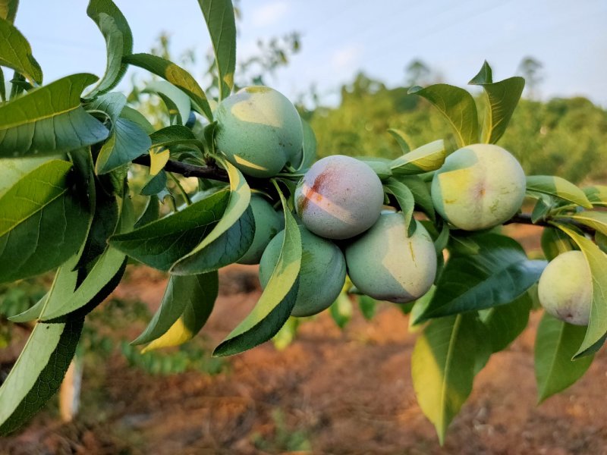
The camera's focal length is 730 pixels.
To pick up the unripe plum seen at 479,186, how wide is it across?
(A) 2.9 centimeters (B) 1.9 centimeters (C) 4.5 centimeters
C
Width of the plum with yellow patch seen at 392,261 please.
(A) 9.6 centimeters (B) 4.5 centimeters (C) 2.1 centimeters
B
